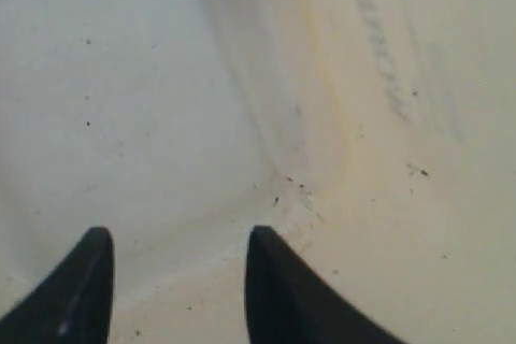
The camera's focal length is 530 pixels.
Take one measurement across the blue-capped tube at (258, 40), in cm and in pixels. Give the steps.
Real span: about 3.4 cm
Edge pixels: (224, 52), (308, 24)
Apparent span = sqrt((308 - 224)^2 + (52 - 24)^2) = 89 px
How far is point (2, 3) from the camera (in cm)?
19.3
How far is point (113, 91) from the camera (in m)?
0.207
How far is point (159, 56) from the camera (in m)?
0.207
